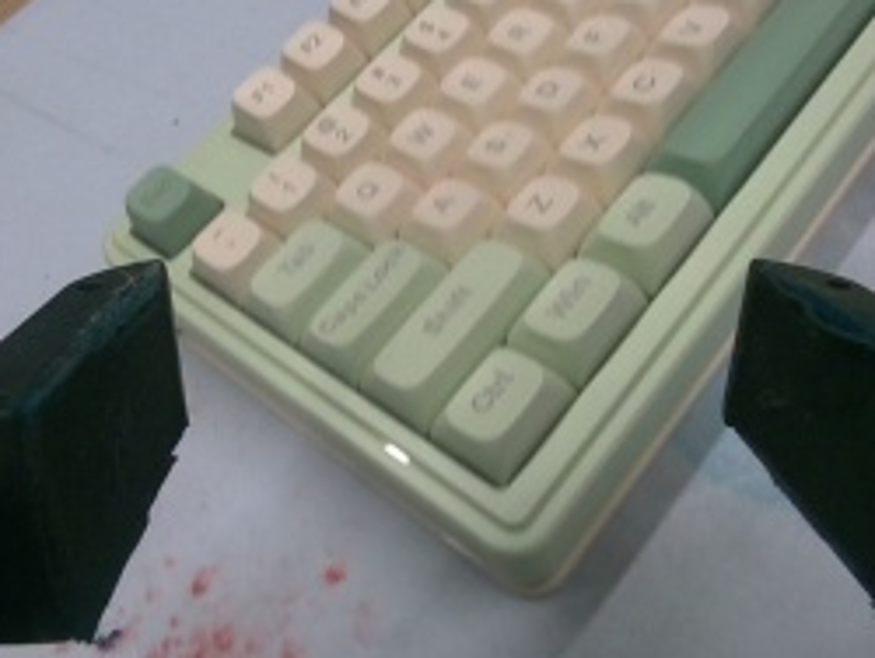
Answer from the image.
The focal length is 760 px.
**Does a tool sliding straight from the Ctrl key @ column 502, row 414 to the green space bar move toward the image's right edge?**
yes

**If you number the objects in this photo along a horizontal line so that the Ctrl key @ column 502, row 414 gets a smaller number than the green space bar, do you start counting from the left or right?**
left

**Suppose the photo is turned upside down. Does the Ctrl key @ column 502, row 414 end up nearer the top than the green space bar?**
yes

